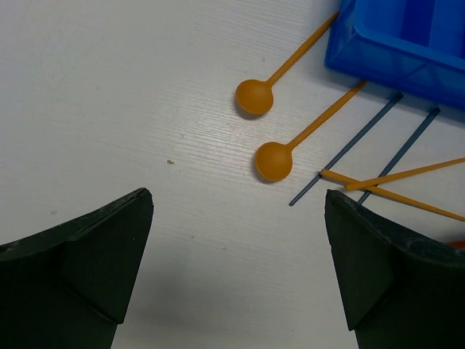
How far must the end effector move forward until its tips are level with the orange stick at (x=382, y=180)? Round it.
=> 5 inches
What left-right shift would put the TCP in line with the orange stick at (x=382, y=180)? Round it.
=> right by 6 inches
Looking at the image, is the blue tray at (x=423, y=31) situated on the gripper's left or right?
=> right
In the approach direction, what's the distance between the fingertips and the blue tray? Round it.
=> 10 inches
